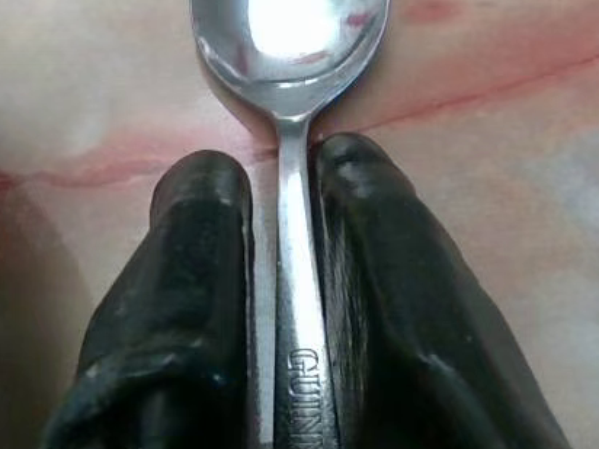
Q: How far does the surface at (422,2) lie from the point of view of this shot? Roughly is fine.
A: 5 inches
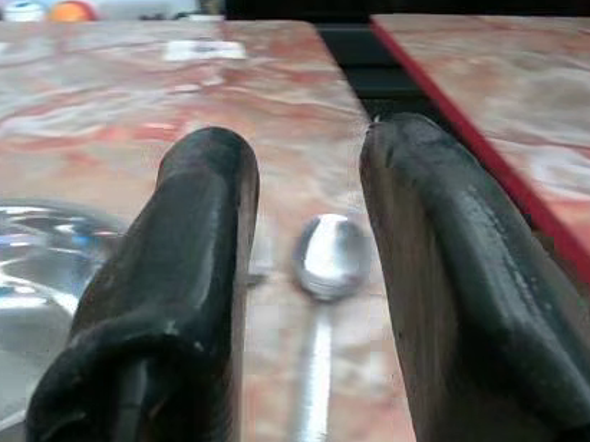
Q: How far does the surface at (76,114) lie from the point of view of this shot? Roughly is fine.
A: 21 inches
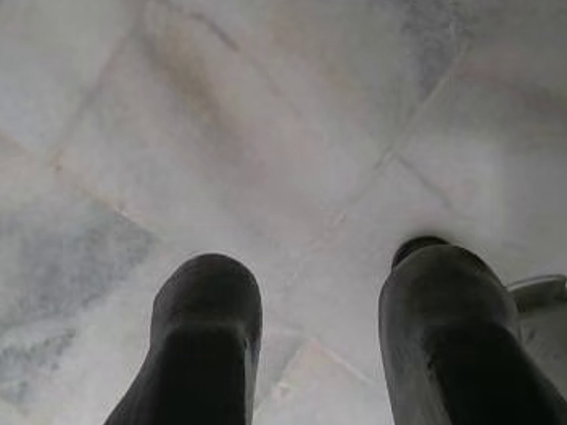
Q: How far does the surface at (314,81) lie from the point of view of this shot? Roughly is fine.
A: 24 inches
